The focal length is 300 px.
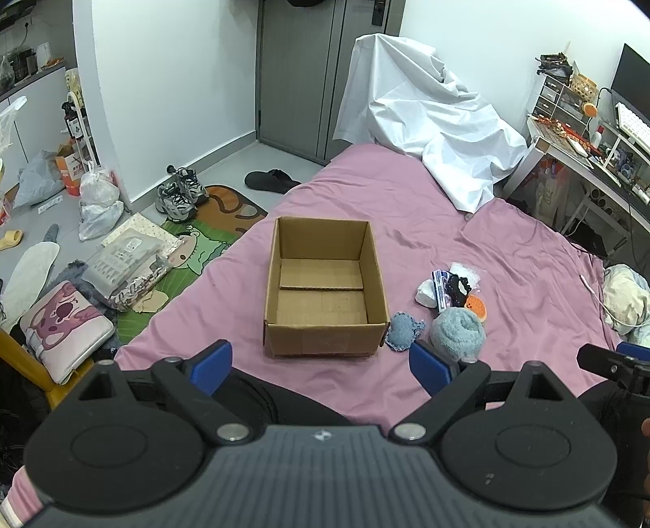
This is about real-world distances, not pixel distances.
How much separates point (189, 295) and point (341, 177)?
18.02 inches

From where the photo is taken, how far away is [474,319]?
0.407 meters

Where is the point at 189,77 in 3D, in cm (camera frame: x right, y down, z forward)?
(-61.0, -89.5, 109.5)

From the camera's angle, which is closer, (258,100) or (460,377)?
(460,377)

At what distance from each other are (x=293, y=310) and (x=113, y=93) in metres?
1.138

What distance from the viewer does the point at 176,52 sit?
3.103 feet

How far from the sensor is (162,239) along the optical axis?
1094 mm

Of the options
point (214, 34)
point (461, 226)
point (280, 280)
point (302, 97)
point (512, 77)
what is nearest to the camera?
point (280, 280)

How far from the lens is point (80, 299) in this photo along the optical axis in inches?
32.19

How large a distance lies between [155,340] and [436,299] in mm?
441

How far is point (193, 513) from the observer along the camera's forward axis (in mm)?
35

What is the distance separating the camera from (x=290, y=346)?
0.385 m

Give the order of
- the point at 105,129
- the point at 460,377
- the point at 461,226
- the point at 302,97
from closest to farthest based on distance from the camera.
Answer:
the point at 460,377 → the point at 461,226 → the point at 105,129 → the point at 302,97

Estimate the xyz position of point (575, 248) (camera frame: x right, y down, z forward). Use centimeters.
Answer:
(73.7, -6.6, 64.6)

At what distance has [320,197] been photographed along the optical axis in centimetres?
65.6

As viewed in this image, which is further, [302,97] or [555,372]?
[302,97]

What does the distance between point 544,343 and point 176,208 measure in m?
1.323

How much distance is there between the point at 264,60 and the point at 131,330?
148.1 centimetres

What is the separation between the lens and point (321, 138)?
4.989 ft

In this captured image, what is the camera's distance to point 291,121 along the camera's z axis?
1.543 meters

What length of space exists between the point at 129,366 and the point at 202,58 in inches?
53.86

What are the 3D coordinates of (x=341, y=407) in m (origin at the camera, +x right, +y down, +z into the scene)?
(0.026, 0.178, 0.369)

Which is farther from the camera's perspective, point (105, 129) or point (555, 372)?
point (105, 129)
